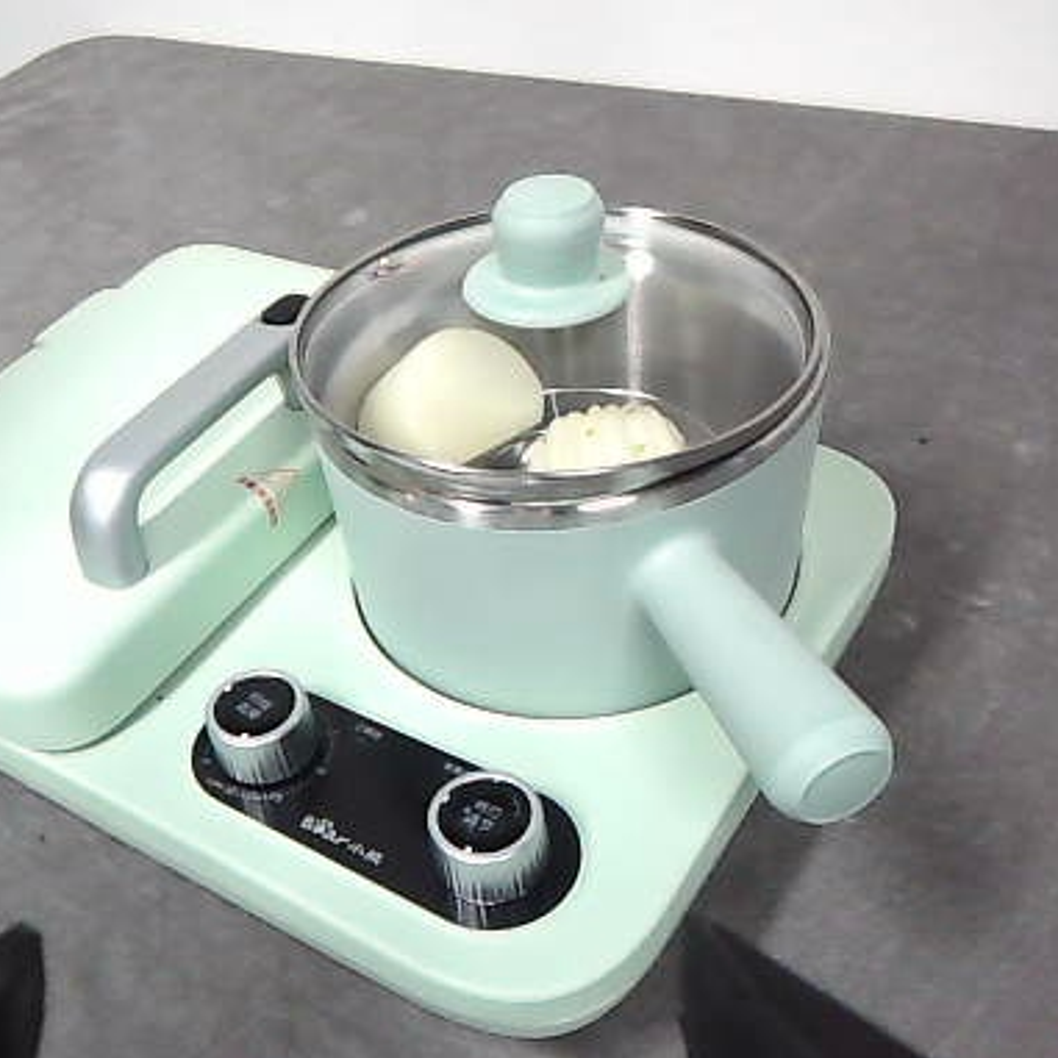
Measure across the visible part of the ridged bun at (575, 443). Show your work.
Real size ≈ 4.6 cm
Opposite edges: (524, 456), (670, 421)
Size in the image = √((670 - 524)² + (456 - 421)²) = 150 px
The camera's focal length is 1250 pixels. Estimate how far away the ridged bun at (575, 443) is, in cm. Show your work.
Distance from the camera = focal length · real size / size in the image = 1250 · 4.6 / 150 = 38.3 cm
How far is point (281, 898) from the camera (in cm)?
36.8
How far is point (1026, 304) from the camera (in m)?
0.592
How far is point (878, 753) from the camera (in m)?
0.294
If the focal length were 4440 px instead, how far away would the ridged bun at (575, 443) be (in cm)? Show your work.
Distance from the camera = focal length · real size / size in the image = 4440 · 4.6 / 150 = 136.2 cm
